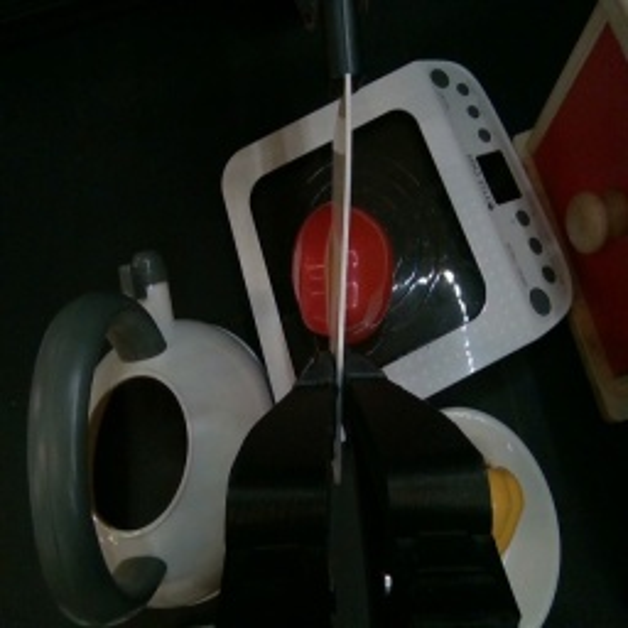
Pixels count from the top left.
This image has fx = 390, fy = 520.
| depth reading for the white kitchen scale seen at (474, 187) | 271 millimetres |
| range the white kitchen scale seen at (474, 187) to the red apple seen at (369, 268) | 102 millimetres |
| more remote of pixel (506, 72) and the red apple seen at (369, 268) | pixel (506, 72) |
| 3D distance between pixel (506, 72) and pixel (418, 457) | 327 millimetres |
